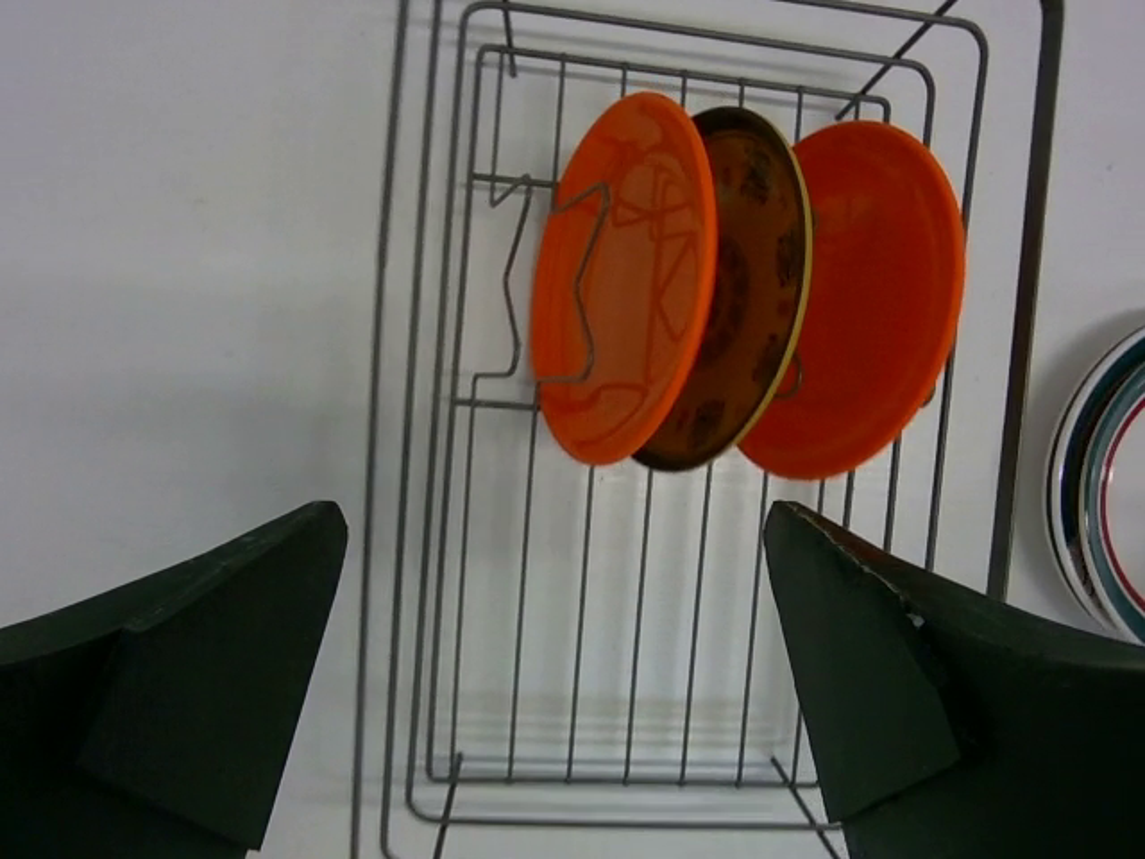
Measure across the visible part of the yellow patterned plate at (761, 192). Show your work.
Actual size: about 12.9 cm
Edges: (707, 459), (766, 121)
Size in the image = sqrt((766 - 707)^2 + (459 - 121)^2) = 343 px
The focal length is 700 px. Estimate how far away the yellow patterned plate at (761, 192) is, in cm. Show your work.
Depth = focal length * actual size / size in the image = 700 * 12.9 / 343 = 26.3 cm
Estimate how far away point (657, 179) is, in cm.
26.2
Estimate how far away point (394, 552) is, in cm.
35.8
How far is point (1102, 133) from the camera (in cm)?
38.8
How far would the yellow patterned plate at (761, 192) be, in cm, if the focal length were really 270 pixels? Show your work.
Depth = focal length * actual size / size in the image = 270 * 12.9 / 343 = 10.2 cm
